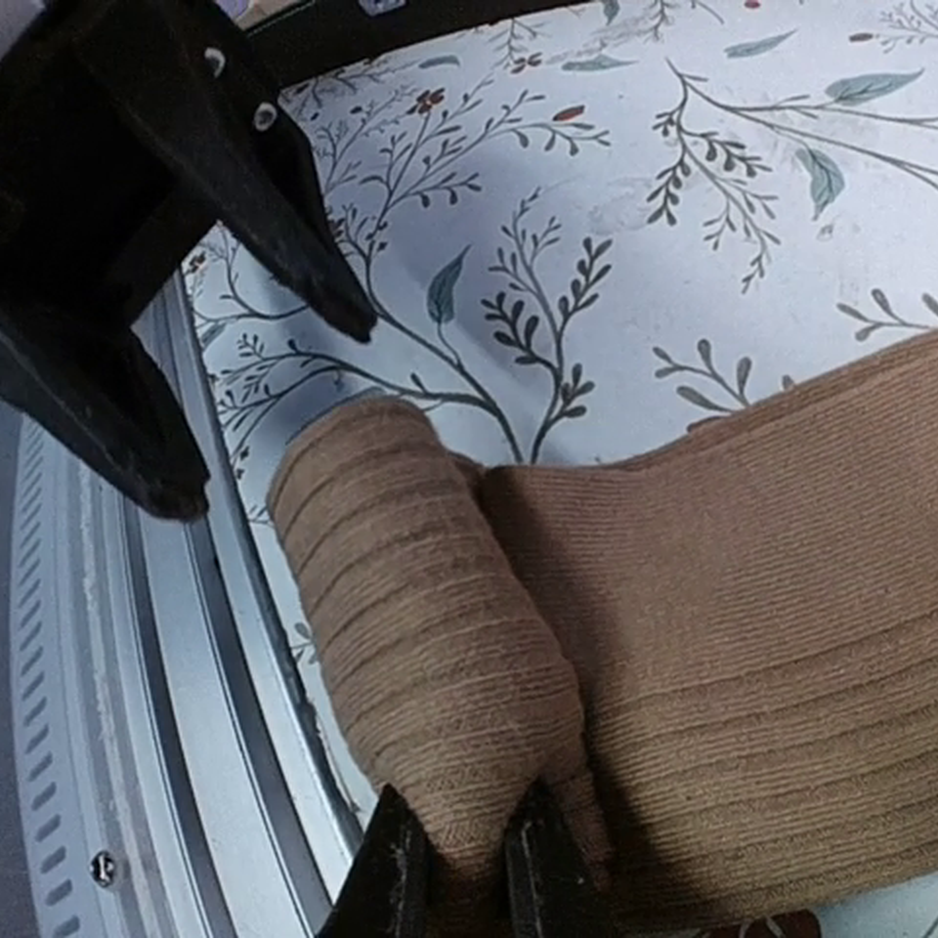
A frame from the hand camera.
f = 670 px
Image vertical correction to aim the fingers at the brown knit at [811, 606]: Up
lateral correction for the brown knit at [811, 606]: Right
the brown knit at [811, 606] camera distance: 0.09 m
